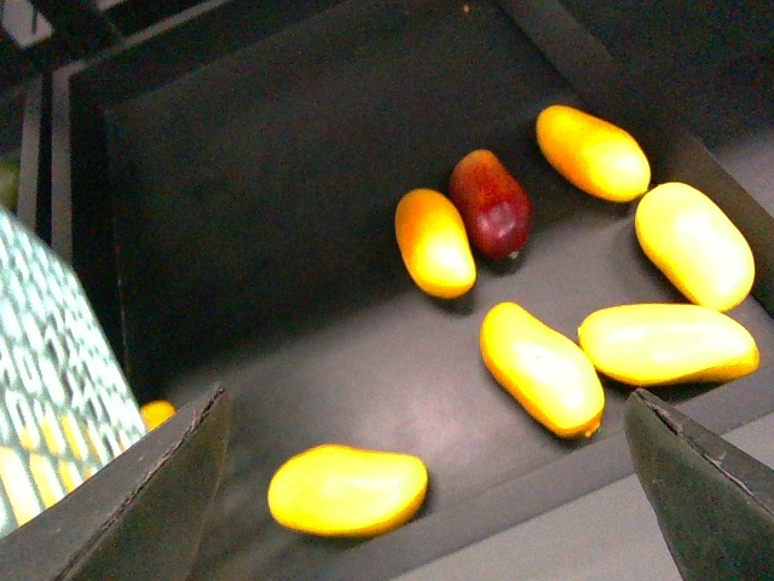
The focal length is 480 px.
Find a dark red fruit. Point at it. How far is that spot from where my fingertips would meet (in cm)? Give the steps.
Where the fingertips would meet: pixel (425, 404), depth ~ 10.0 cm
Dark red fruit: pixel (490, 201), depth ~ 43.1 cm
Ahead = object depth - fingertip depth = 43.1 - 10.0 = 33.1 cm
Right of the fingertips ~ 8.4 cm
Down from the fingertips ~ -10.7 cm
Straight-line distance = sqrt(ahead**2 + right**2 + down**2) = sqrt(33.1**2 + 8.4**2 + (-10.7)**2) = 35.8 cm
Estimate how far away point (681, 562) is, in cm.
8.4
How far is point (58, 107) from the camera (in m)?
0.646
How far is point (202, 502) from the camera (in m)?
0.087
